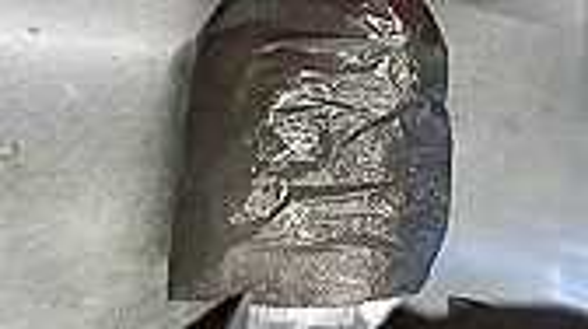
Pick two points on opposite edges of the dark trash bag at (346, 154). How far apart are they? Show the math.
True span ≈ 25.7 cm
Opposite edges: (187, 154), (449, 154)
Apparent span = 449 - 187 = 262 px
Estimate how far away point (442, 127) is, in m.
0.32
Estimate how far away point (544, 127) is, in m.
0.94
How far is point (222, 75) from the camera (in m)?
0.27
